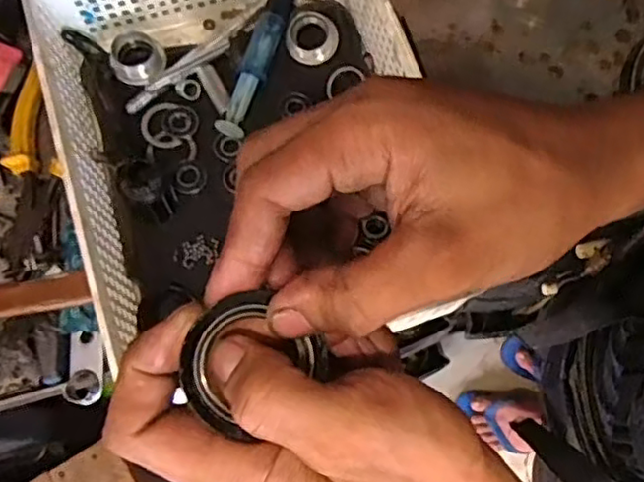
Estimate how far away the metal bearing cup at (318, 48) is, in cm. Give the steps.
Opposite edges: (311, 10), (311, 66)
Real size ≈ 4.7 cm
Size in the image = 66 - 10 = 56 px
Focal length ≈ 650 px
Distance = focal length × real size / size in the image = 650 × 4.7 / 56 = 54.6 cm
